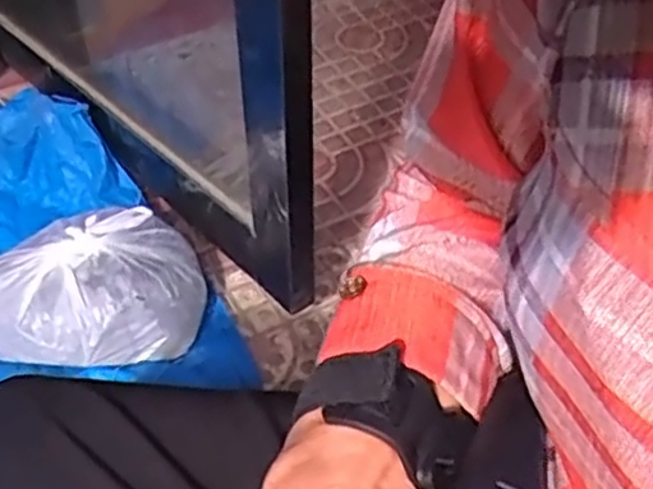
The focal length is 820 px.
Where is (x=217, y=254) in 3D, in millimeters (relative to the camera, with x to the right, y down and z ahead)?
(-149, 14, 1123)

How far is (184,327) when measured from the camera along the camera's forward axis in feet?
3.172

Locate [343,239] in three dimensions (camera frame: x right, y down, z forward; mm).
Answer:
(22, -8, 1150)

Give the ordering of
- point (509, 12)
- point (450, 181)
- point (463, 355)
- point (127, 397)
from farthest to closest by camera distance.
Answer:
point (127, 397) > point (450, 181) > point (463, 355) > point (509, 12)

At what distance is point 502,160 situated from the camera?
0.352 m

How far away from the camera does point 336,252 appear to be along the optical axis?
1.138 metres

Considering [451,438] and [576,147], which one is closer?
[576,147]

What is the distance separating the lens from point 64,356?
92.1cm

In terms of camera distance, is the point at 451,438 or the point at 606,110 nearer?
the point at 606,110

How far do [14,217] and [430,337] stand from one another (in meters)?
0.979

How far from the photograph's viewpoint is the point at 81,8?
164.9cm

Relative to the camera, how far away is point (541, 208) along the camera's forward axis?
0.248 meters

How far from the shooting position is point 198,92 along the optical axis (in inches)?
54.52

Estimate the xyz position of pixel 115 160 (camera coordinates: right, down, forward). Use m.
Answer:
(-0.301, -0.120, 1.149)

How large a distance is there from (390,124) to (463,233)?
994 mm

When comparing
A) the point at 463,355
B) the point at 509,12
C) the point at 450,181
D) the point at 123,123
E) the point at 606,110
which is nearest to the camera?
the point at 606,110

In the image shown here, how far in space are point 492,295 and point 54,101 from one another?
946 millimetres

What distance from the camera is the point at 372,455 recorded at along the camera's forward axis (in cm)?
30.3

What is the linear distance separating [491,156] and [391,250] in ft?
0.196

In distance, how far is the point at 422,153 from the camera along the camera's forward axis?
0.383 meters

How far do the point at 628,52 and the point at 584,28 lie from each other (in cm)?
1.4

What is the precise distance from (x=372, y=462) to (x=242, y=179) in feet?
2.711

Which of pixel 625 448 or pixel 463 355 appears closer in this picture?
pixel 625 448
